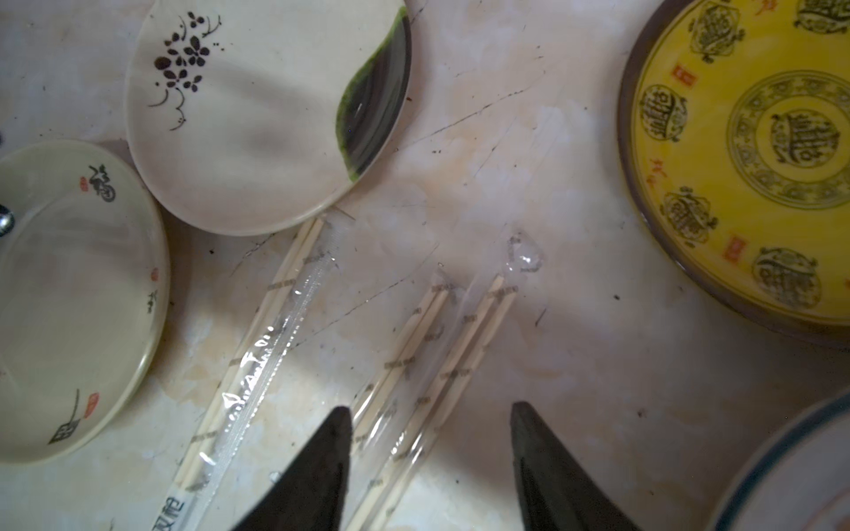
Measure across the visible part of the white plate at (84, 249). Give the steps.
Physical size ≈ 14.3 cm
Edge pixels: (84, 143), (84, 443)
Size in pixels = 443 - 143 = 300 px
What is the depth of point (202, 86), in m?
0.167
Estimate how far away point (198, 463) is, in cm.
14.4
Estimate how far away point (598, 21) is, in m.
0.147
